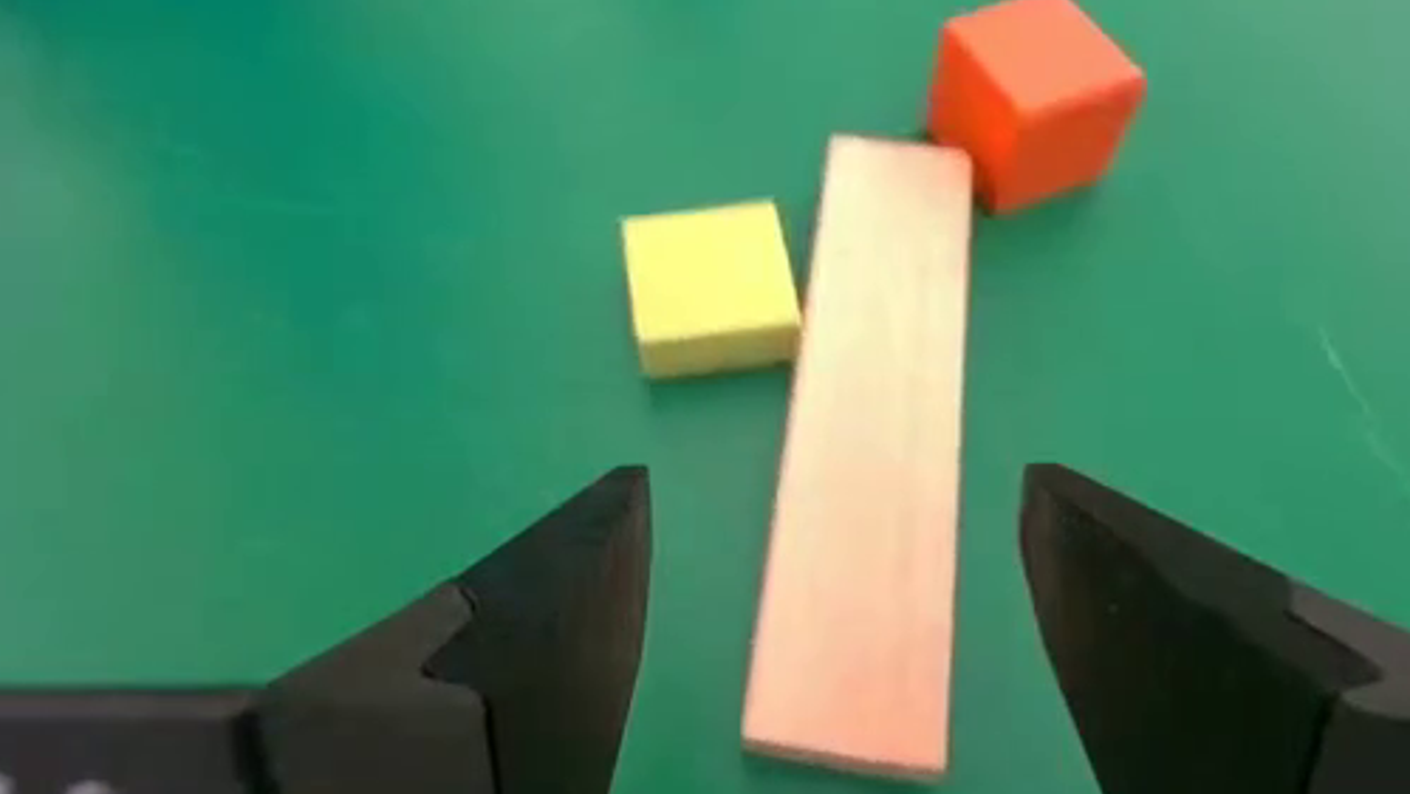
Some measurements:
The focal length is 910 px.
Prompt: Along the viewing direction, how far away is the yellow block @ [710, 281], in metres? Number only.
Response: 0.169

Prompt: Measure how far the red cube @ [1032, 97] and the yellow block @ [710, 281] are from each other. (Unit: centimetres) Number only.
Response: 7.0

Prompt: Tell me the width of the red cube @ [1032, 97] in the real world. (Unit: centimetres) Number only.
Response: 4.7

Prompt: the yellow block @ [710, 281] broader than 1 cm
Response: yes

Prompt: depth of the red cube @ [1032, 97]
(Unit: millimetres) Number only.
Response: 171

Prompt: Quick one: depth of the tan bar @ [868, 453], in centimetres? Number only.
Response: 15.5

